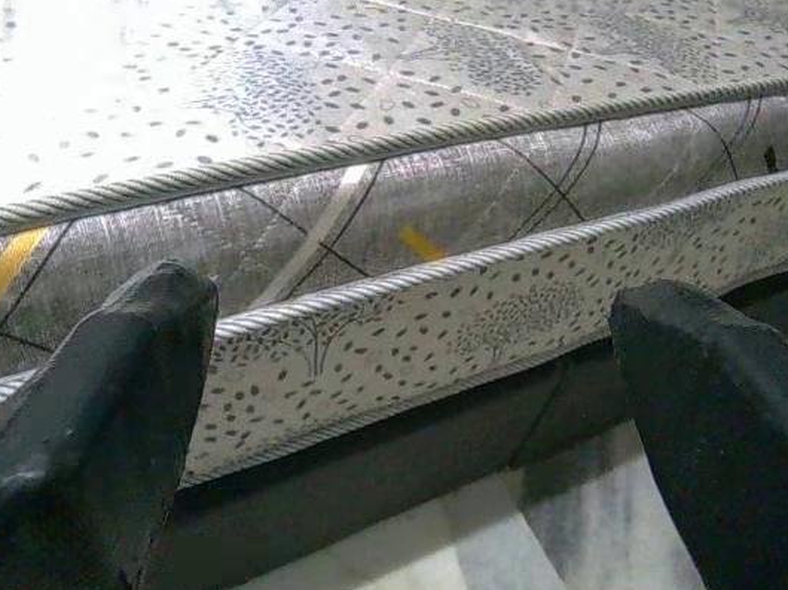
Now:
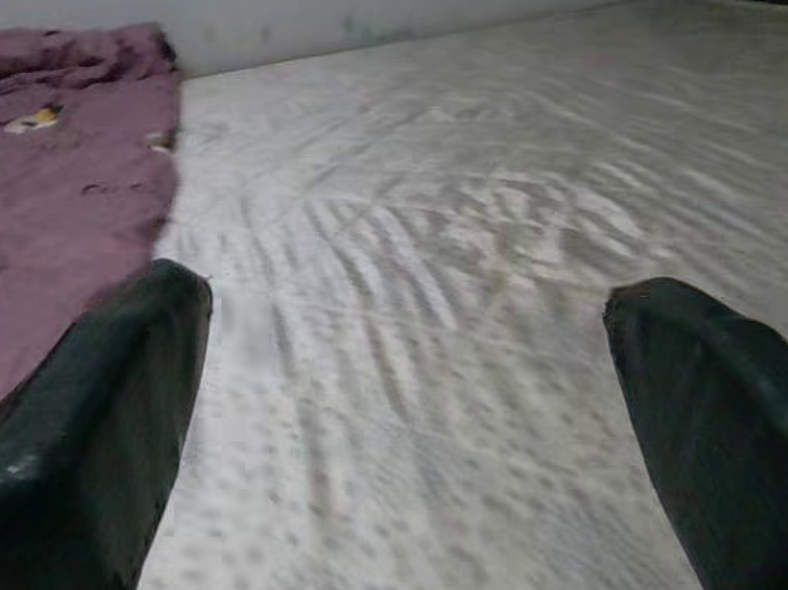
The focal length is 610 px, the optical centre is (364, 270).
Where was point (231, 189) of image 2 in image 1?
out of view
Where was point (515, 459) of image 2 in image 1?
[205, 26]
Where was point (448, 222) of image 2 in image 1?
out of view
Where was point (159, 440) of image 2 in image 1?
on the gripper
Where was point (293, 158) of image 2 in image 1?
out of view
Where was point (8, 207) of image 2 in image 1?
out of view
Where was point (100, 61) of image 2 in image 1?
out of view
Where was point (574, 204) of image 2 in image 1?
out of view
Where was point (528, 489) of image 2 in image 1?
[210, 40]
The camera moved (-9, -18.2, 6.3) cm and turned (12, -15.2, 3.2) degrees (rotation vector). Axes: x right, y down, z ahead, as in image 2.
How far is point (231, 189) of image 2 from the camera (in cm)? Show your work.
Same point in image 1: out of view, so can't triangulate
Depth ~ 77.0 cm
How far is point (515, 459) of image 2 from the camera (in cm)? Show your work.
Same point in image 1: (205, 26)
Lens distortion: small
Corrected for the turn = (205, 26) rotated by (-12, 15.2, -3.2) degrees = (366, 175)
Parallax in y = 175 - 459 = -284 px
Pixels from centre = 175 - 270 = -95 px
Depth = (focal length * move down - pixels from centre * move ahead) / parallax = (610 * (-18.2) - (-95) * 6.3) / (-284) = (-11102 - (-598.5)) / (-284) = -10503.5 / (-284) = 37.0 cm
